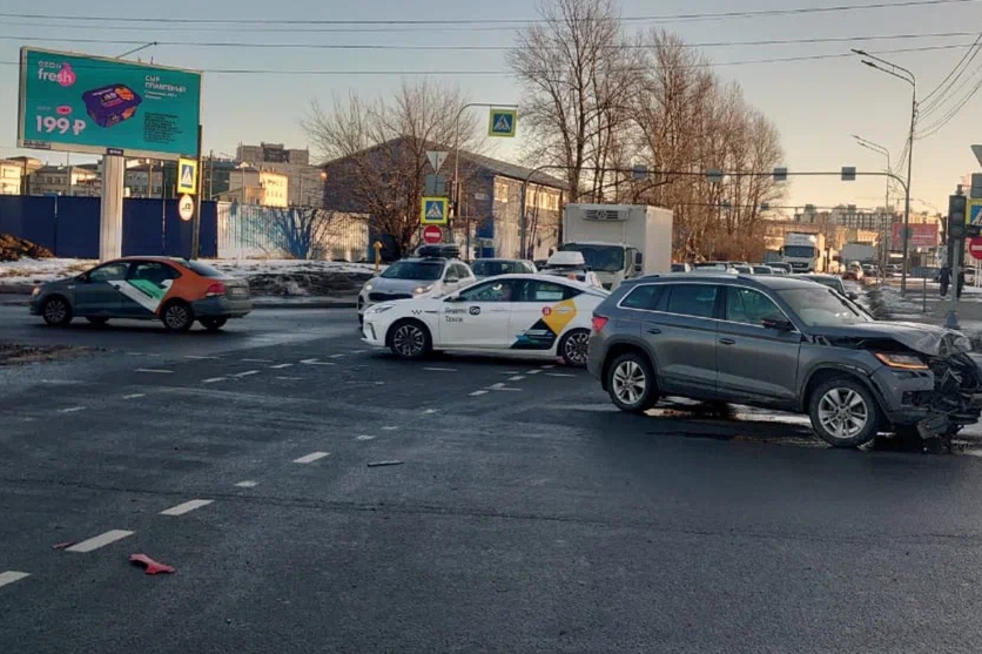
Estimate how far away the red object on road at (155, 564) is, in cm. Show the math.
Opposite edges: (130, 555), (173, 573)
Actual size ~ 25.5 cm
Size in the image = sqrt((173 - 130)**2 + (573 - 555)**2) = 47 px
Focal length ~ 1180 px
Distance from the camera = focal length * actual size / size in the image = 1180 * 25.5 / 47 = 640.2 cm
